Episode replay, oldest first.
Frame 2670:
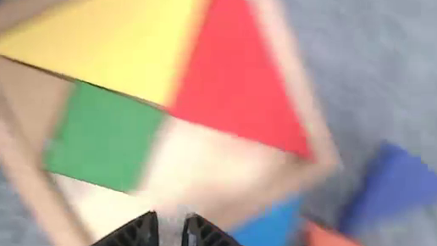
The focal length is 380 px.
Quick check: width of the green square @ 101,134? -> About 3.5 centimeters across.
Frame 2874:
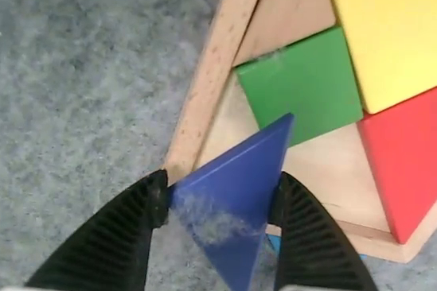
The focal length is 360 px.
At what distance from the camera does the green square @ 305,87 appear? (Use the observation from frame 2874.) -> 12.3 centimeters, roughly.
